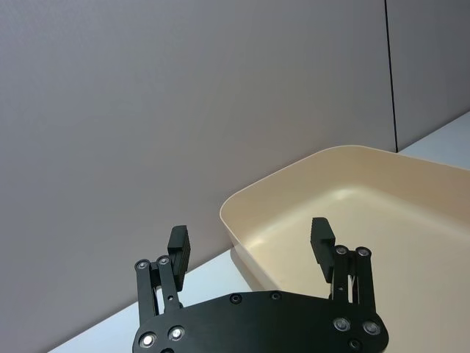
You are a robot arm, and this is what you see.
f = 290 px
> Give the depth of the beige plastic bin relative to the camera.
It's about 37.2 cm away.
